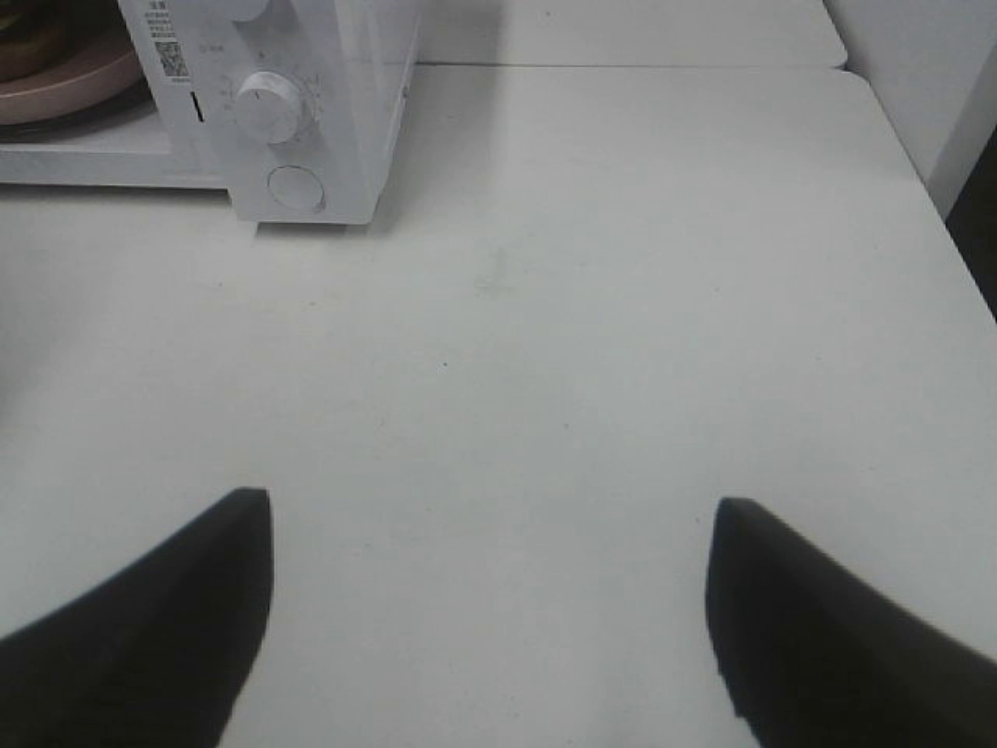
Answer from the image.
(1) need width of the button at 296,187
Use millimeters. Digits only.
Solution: 36
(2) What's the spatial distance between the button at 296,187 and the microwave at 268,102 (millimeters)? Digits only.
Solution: 73
